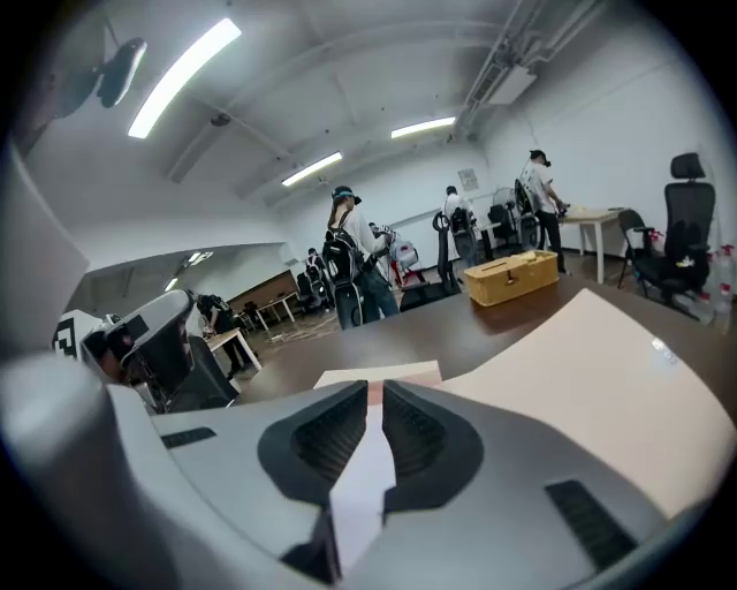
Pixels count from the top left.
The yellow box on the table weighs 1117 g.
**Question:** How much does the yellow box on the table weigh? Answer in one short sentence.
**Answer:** The yellow box weighs 1117 g.

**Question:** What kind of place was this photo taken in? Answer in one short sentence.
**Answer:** It was taken in a large indoor workspace with white walls, tables and office chairs.

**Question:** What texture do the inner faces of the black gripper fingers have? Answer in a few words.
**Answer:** Ridged, with fine grooves

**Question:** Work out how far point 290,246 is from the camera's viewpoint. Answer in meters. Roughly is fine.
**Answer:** Looking through the camera, point 290,246 is about 4.4 m away.

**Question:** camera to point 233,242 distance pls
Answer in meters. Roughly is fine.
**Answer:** The range from the camera to point 233,242 is 2.7 m.

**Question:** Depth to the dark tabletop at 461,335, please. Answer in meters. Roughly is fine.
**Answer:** The depth at the dark tabletop at 461,335 is 0.4 m.

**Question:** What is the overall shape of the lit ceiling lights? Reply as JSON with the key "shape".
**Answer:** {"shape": "long and narrow"}

